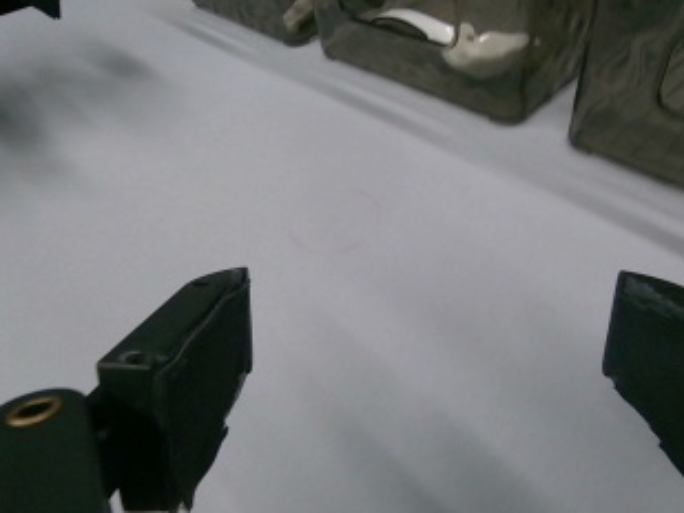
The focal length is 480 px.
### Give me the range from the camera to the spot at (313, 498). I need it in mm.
132 mm.

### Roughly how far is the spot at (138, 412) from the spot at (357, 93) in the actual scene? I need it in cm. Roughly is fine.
24 cm.

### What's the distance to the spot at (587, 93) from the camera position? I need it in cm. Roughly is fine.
19 cm.

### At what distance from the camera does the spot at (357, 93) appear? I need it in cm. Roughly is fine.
28 cm.

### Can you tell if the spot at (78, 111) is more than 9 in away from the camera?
Yes.

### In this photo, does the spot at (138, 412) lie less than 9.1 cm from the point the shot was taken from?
Yes.

